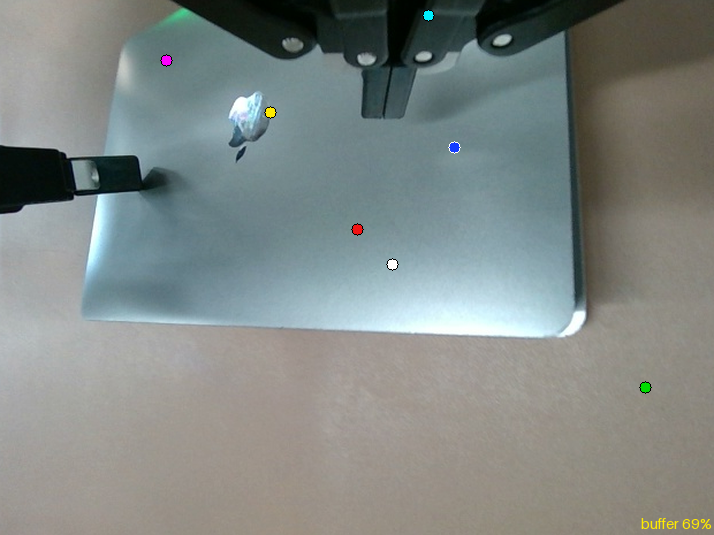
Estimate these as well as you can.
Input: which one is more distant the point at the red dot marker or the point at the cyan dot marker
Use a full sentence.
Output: Of the point at the red dot marker and the point at the cyan dot marker, the one sitting further away is the point at the red dot marker.
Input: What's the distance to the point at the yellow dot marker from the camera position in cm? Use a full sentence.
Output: Looking through the camera, the point at the yellow dot marker is about 25.2 cm away.
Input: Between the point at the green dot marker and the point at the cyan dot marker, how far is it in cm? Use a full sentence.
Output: Measured in 3D, the distance from the point at the cyan dot marker to the point at the green dot marker is 14.9 cm.
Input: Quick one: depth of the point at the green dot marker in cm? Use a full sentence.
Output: Looking through the camera, the point at the green dot marker is about 16.2 cm away.
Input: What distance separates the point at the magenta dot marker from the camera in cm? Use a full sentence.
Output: Relative to the camera, the point at the magenta dot marker sits at a depth of 30.8 cm.
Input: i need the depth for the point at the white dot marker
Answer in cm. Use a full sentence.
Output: The distance from the camera to the point at the white dot marker is 21.3 cm.
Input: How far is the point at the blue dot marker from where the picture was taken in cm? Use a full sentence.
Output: The z-distance from the camera to the point at the blue dot marker is 19.7 cm.
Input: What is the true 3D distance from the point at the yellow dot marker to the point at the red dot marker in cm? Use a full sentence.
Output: As the crow flies, the point at the yellow dot marker to the point at the red dot marker is 9.1 cm.
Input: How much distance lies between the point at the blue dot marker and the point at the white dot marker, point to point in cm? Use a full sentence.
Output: Taking depth into account, the point at the blue dot marker and the point at the white dot marker are 6.0 cm apart.
